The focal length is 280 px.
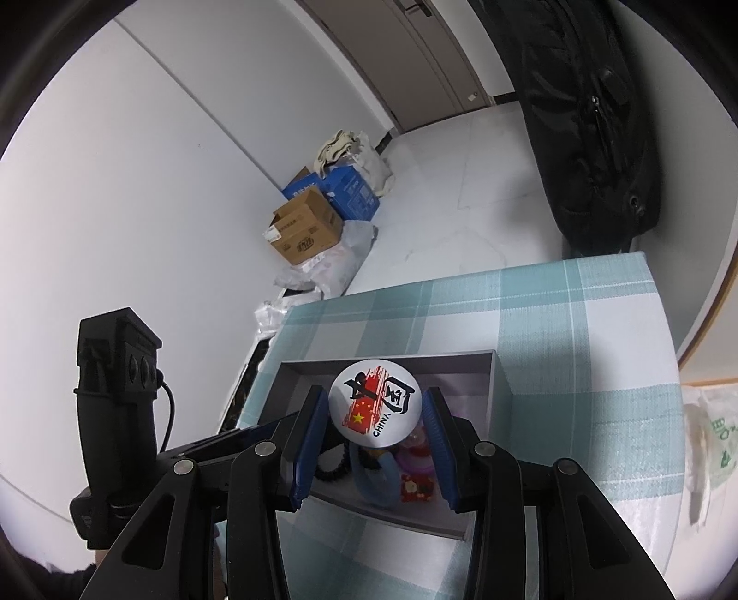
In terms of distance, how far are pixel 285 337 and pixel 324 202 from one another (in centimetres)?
90.3

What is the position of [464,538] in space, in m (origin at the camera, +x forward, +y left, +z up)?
(0.091, -0.037, -0.094)

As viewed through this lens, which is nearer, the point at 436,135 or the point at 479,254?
the point at 479,254

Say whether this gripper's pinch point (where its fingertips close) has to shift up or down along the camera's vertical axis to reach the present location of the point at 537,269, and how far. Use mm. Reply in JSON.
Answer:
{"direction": "up", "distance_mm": 81}

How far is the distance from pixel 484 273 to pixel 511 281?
0.101 ft

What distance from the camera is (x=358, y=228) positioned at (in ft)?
3.878

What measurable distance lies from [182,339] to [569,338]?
43.88 inches

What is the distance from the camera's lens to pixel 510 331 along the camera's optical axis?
0.206m

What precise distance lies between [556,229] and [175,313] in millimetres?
1336

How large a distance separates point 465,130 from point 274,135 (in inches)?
47.75

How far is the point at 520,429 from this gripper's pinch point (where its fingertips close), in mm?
104

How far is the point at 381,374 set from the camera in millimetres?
128

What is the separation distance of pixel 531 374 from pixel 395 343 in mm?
130

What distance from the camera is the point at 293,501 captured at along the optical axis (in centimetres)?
6.2

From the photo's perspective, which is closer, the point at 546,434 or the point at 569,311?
the point at 546,434

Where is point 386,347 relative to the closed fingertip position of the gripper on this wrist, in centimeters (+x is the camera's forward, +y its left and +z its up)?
(14.1, -0.8, 1.0)

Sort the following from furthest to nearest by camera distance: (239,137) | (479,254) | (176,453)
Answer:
(239,137) > (479,254) > (176,453)

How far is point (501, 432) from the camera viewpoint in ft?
0.449

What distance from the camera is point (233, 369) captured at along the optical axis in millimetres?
1041

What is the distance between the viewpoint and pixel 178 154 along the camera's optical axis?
0.797 meters

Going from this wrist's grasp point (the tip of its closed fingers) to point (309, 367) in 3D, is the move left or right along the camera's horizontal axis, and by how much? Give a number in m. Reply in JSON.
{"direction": "left", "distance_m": 0.056}

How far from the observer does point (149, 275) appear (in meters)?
0.767

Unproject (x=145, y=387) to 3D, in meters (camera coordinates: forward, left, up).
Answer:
(0.121, 0.135, -0.039)

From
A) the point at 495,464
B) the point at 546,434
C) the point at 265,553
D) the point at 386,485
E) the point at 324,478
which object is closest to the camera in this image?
the point at 265,553

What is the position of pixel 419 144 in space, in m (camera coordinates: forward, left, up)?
(1.724, -0.305, 1.247)

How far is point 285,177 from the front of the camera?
4.149ft

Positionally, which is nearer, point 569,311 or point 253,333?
point 569,311
